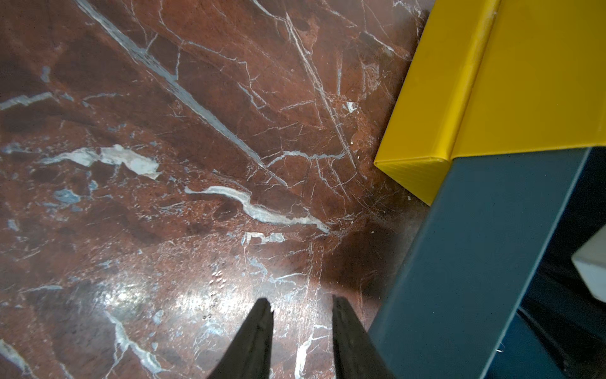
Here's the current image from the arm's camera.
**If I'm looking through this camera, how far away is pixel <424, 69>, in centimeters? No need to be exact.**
20 cm.

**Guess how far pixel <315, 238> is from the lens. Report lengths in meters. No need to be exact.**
0.20 m.

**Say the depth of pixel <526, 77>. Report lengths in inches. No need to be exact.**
5 in.

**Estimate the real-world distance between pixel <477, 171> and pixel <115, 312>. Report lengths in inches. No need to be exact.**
10 in.

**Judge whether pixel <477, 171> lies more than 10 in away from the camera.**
No.

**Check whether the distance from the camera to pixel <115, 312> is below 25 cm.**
Yes.

